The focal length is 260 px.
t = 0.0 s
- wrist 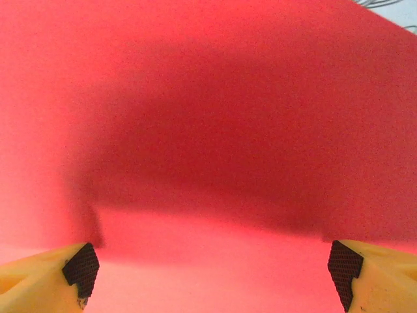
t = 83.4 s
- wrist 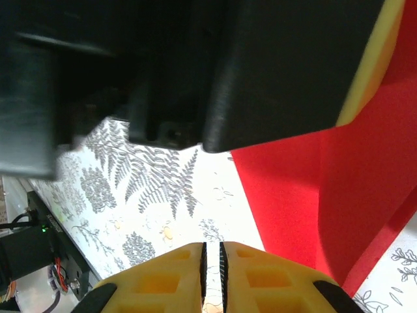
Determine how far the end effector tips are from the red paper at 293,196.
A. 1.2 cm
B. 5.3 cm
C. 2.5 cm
B
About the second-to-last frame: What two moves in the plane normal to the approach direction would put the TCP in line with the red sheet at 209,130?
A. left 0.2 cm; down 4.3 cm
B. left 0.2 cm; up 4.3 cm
B
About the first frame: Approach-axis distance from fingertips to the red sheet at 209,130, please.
1.1 cm
